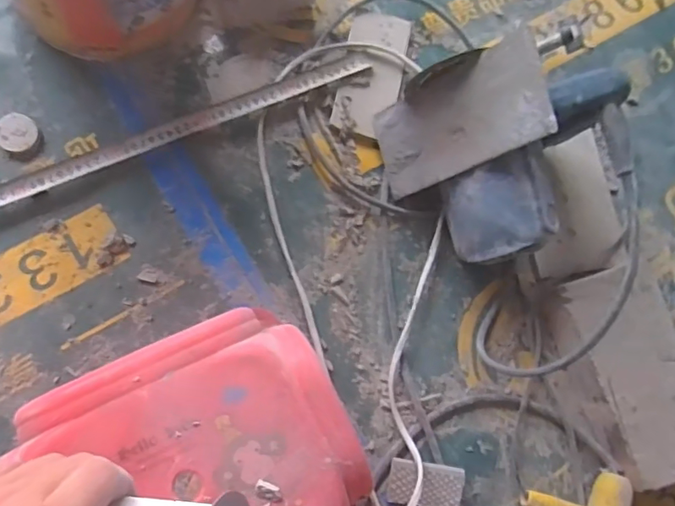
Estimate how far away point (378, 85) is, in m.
0.60
